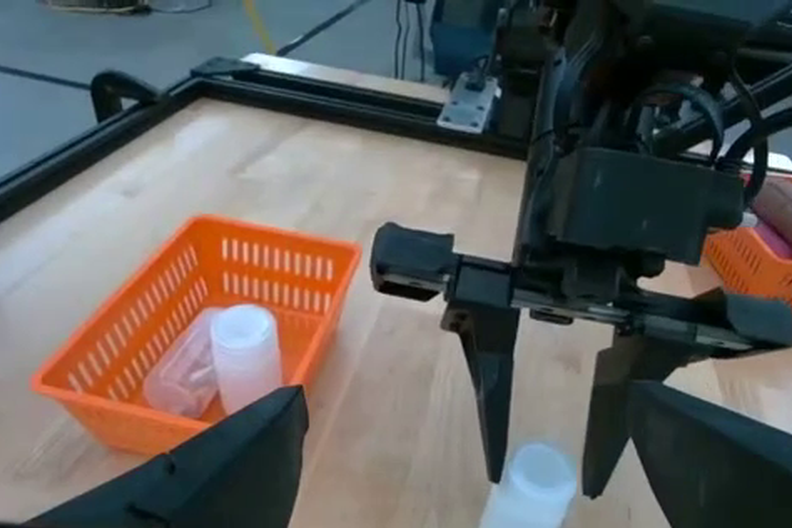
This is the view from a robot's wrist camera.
| lateral correction for the small white vial at [525, 512] | 3.4cm to the right. |
| the small white vial at [525, 512] axial distance ahead of gripper | 8.7cm. |
| Wrist image vertical direction from the tool axis for the small white vial at [525, 512] | Down. |
